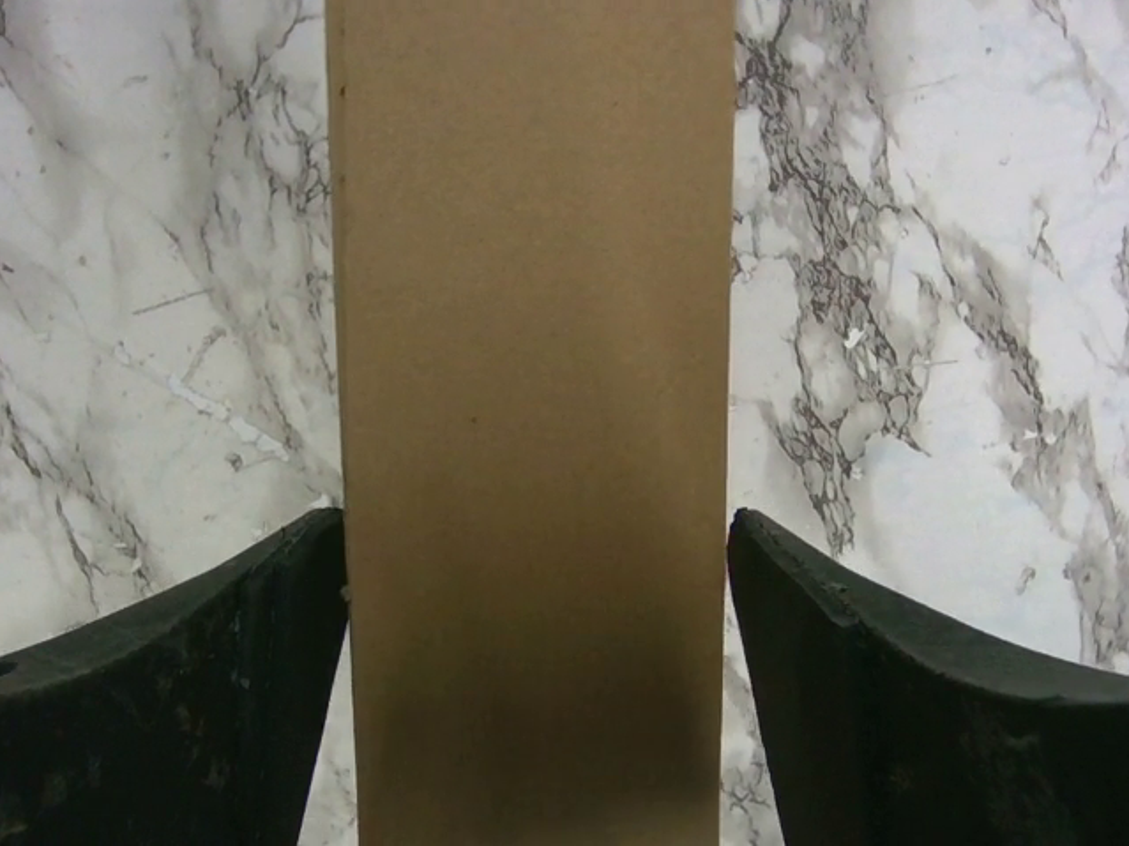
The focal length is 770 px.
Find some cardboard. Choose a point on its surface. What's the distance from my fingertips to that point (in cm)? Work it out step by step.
Where the fingertips would meet: at (539, 524), depth ≈ 14.9 cm
Cardboard: at (532, 113), depth ≈ 11.7 cm
Ahead = object depth - fingertip depth = 11.7 - 14.9 = -3.2 cm
Right of the fingertips ≈ 0.0 cm
Down from the fingertips ≈ -6.7 cm
Total distance = √(ahead² + right² + down²) = √((-3.2)² + 0.0² + (-6.7)²) = 7.4 cm
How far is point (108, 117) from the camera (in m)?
0.287
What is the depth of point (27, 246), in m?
0.289
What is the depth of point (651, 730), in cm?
13.1
